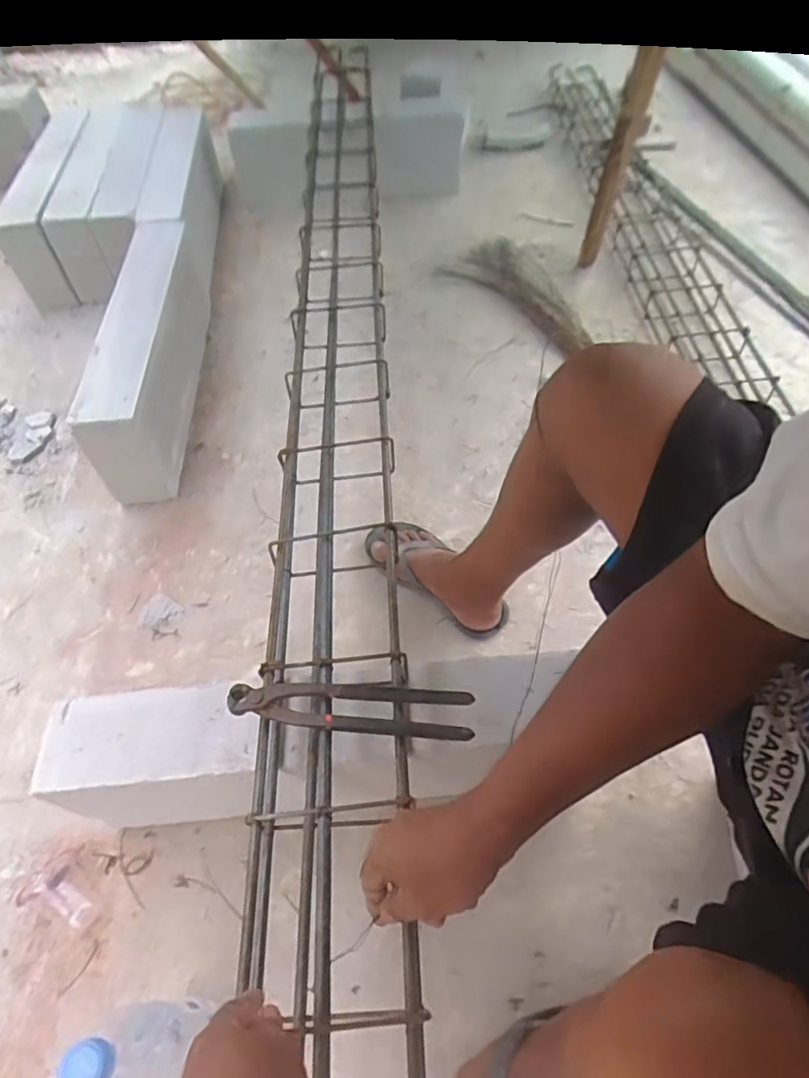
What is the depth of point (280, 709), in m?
0.520
